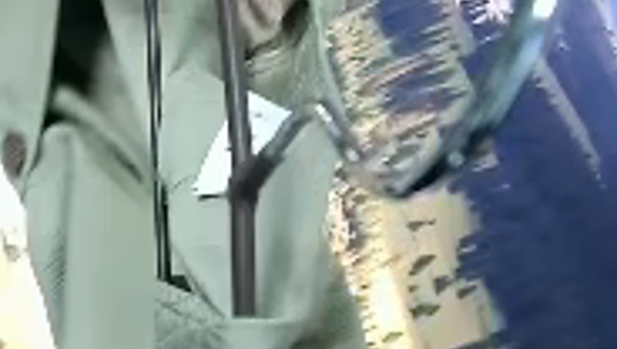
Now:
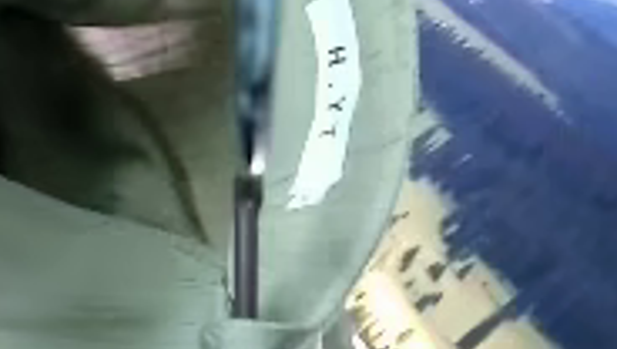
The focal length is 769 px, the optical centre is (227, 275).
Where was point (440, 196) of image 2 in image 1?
[469, 214]
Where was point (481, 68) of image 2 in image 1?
[544, 109]
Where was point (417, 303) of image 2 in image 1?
[414, 310]
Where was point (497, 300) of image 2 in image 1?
[487, 328]
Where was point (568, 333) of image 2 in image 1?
out of view
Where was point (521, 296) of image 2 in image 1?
[507, 330]
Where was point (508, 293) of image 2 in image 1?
[497, 324]
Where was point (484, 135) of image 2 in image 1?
[526, 173]
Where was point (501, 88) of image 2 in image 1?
[556, 134]
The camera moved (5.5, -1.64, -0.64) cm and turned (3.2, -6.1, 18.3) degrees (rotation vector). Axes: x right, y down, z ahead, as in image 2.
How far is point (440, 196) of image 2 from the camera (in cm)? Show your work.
Same point in image 1: (469, 214)
Lens distortion: small
With the camera's turn undone = (469, 214) rotated by (-3.2, 6.1, -18.3) degrees = (533, 166)
Shift in x = 533 - 440 = 93 px
Pixels from centre = 533 - 227 = 306 px
Depth = (focal length * move right - pixels from centre * move ahead) / shift = (769 * 5.5 - 306 * (-0.64)) / 93 = (4229.5 - (-195.84)) / 93 = 4425.34 / 93 = 47.6 cm
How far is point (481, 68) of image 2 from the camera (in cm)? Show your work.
Same point in image 1: (544, 109)
Lens distortion: small
With the camera's turn undone = (544, 109) rotated by (-3.2, 6.1, -18.3) degrees = (573, 39)
Shift in x = 573 - 481 = 92 px
Pixels from centre = 573 - 227 = 346 px
Depth = (focal length * move right - pixels from centre * move ahead) / shift = (769 * 5.5 - 346 * (-0.64)) / 92 = (4229.5 - (-221.44)) / 92 = 4450.94 / 92 = 48.4 cm
